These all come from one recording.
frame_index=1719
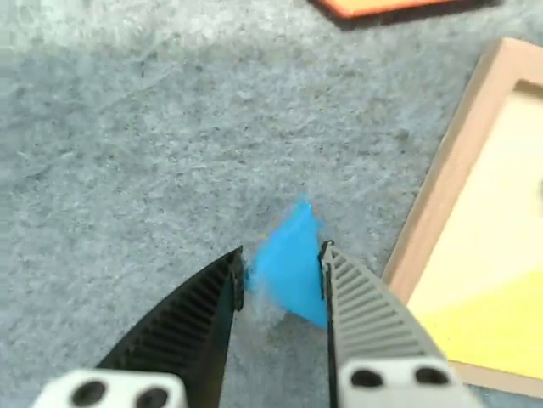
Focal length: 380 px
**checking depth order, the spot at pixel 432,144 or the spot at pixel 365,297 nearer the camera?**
spot at pixel 365,297

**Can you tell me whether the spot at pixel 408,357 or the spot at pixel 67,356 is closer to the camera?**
spot at pixel 408,357

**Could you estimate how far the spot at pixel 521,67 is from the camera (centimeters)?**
11.0

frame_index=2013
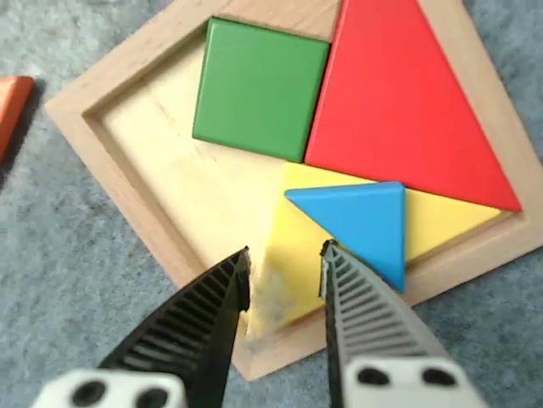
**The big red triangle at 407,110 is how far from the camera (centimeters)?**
11.0

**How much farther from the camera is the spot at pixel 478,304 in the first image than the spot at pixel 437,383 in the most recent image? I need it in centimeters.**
7.1

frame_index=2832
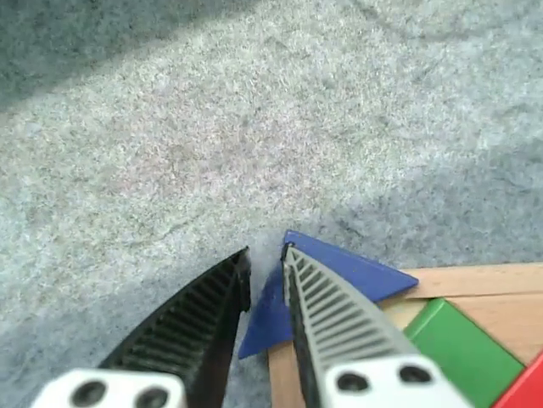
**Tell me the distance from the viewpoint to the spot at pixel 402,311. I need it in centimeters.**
13.7

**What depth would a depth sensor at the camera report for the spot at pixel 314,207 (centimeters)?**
14.6

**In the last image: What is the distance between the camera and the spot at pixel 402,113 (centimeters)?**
14.7

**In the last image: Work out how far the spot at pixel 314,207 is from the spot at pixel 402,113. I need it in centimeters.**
4.9

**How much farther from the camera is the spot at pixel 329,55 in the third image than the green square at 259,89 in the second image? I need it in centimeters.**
3.9

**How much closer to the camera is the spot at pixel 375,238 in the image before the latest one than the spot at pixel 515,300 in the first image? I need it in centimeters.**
2.4

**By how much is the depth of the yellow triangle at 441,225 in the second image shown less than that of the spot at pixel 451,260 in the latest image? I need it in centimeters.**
2.1

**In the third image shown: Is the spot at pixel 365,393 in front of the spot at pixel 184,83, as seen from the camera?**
Yep

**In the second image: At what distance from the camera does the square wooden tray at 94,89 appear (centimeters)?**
11.9

